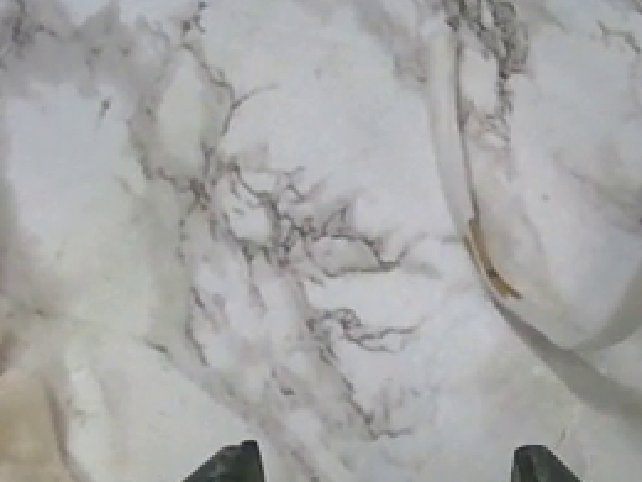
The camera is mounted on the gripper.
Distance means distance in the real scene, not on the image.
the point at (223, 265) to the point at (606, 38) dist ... 14.8 cm
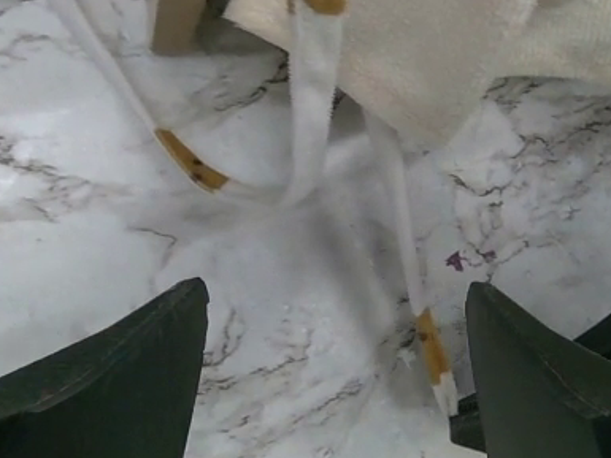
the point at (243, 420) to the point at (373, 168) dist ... 11.2 cm
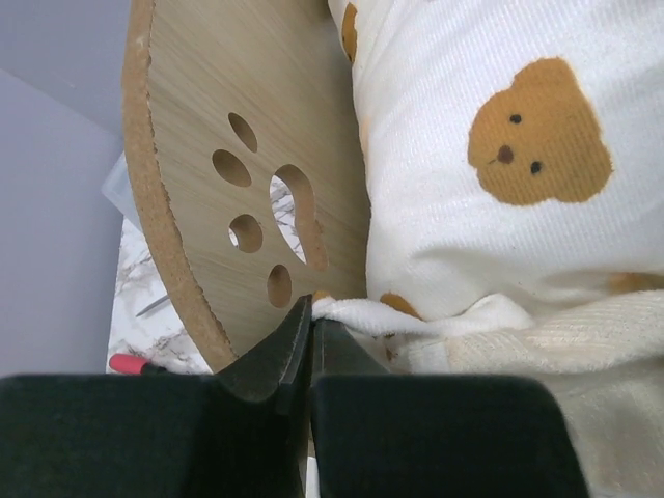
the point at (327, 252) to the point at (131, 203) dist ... 41.6 cm
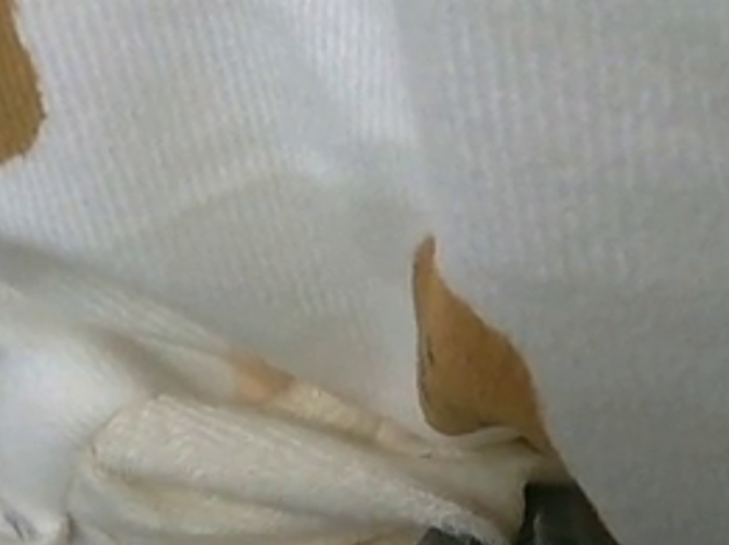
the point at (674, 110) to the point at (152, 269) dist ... 7.0 cm
